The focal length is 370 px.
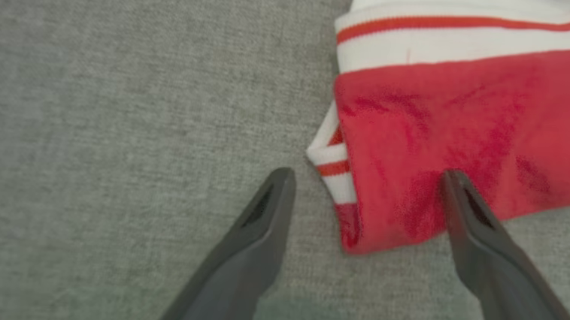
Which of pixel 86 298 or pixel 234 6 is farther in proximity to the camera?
pixel 234 6

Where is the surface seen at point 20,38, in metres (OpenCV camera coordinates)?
(-0.071, -0.033, 0.111)

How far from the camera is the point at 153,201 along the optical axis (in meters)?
0.099

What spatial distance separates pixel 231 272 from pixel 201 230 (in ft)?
0.085

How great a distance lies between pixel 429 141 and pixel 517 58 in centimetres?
4.3

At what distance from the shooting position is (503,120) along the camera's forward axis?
0.102 meters

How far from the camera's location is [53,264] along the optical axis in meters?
0.094

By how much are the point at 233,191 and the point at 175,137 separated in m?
0.021

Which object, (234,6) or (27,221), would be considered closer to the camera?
(27,221)

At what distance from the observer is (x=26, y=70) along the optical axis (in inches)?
4.26

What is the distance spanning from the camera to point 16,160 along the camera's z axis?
100 millimetres

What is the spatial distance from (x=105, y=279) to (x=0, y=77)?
60mm

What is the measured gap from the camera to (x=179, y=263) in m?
0.095

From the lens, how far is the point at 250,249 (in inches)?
3.08

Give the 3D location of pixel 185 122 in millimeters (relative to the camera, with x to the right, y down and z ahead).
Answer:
(-26, -10, 106)

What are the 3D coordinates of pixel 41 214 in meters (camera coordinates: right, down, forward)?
(-0.057, 0.013, 0.097)

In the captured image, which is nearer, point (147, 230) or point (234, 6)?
point (147, 230)

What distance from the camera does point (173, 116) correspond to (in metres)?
0.106

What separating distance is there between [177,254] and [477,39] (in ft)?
0.353

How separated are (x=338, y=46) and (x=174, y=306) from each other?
0.266 feet

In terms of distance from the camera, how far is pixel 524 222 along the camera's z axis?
103mm
